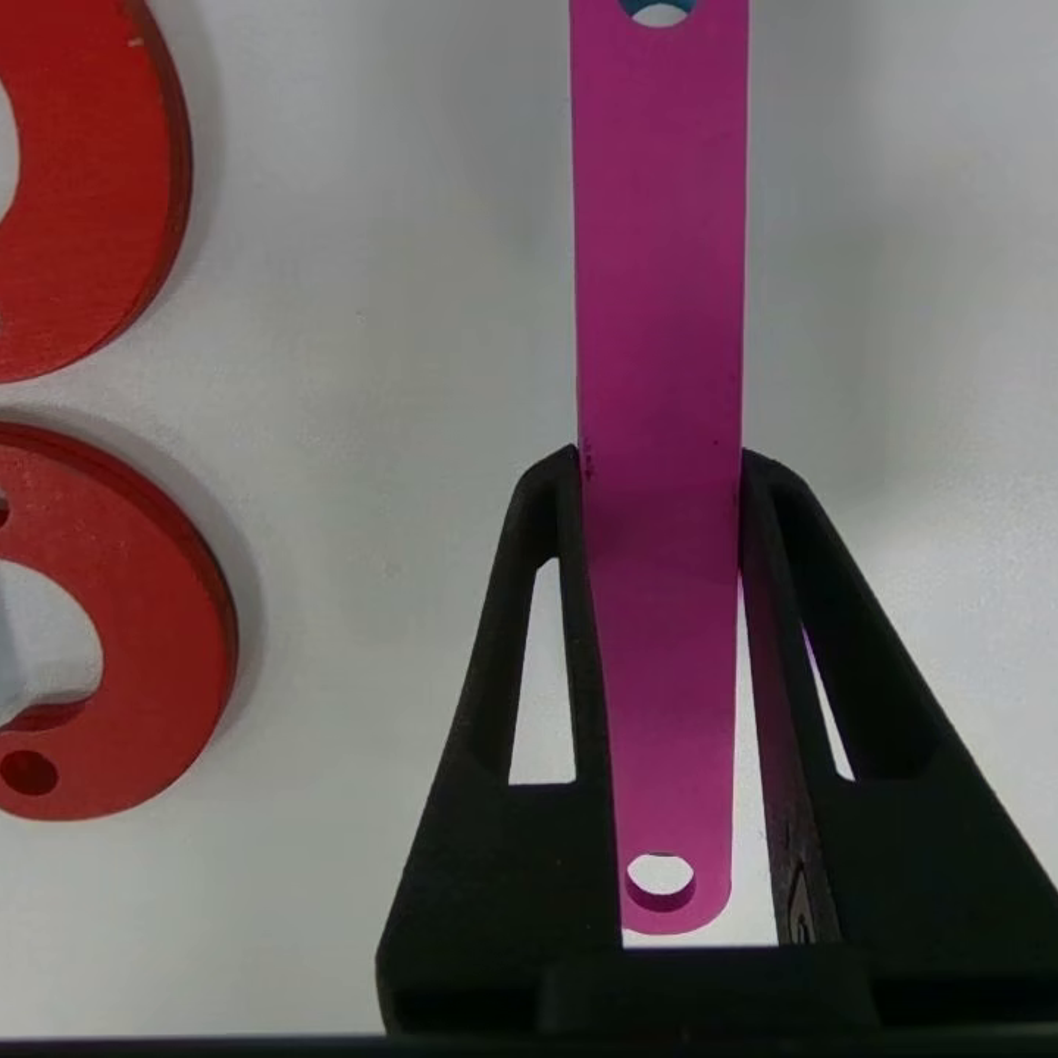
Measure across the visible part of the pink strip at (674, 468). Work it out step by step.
Physical span ≈ 2.0 cm
Edge pixels: (581, 468), (741, 468)
Span in pixels = 741 - 581 = 160 px
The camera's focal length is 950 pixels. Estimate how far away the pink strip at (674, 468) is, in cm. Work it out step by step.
Distance from the camera = focal length · physical span / span in pixels = 950 · 2.0 / 160 = 11.9 cm
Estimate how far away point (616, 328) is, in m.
0.12
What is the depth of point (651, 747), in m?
0.13
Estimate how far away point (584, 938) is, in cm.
6.7
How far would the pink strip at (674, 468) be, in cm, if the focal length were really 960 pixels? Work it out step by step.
Distance from the camera = focal length · physical span / span in pixels = 960 · 2.0 / 160 = 12.0 cm
